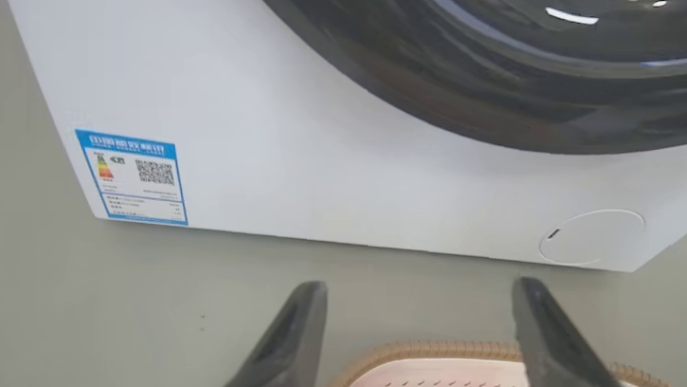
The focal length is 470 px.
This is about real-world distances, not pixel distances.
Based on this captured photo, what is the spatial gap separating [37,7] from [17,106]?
328mm

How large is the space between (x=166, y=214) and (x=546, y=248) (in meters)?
0.380

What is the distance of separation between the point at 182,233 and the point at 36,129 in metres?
0.205

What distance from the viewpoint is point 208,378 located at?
1.279ft

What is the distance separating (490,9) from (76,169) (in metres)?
0.322

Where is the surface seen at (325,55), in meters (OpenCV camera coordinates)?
(-0.009, -0.074, 0.257)

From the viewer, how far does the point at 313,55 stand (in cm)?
29.1

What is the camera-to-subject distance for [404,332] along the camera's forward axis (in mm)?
433

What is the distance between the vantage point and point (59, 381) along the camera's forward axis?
14.90 inches

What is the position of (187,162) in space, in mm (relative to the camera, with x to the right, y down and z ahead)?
(-117, -22, 375)

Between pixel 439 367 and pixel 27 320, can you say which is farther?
pixel 27 320

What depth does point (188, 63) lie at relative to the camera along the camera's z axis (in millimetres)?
303

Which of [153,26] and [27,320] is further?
[27,320]

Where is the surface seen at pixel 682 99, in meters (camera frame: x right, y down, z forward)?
(0.209, -0.060, 0.254)

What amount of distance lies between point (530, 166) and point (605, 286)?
0.854 ft

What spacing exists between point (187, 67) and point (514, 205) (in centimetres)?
28.8

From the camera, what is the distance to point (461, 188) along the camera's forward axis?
0.391 metres

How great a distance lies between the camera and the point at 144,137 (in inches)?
13.95

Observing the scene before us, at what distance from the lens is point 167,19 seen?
280 millimetres

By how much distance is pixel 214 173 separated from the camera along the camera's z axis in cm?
38.3
